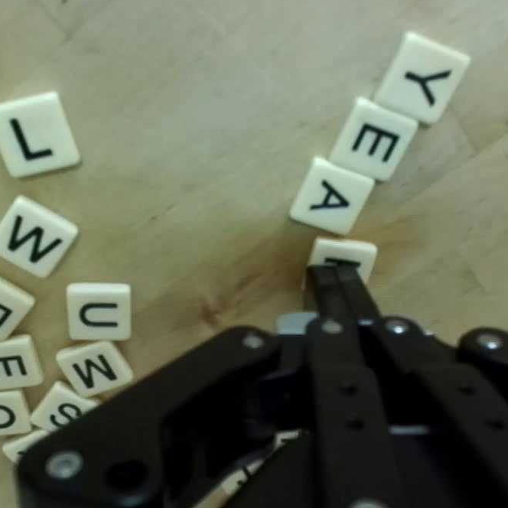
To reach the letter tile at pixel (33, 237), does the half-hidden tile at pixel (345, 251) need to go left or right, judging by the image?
left
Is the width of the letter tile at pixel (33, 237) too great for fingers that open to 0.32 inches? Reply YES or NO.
YES
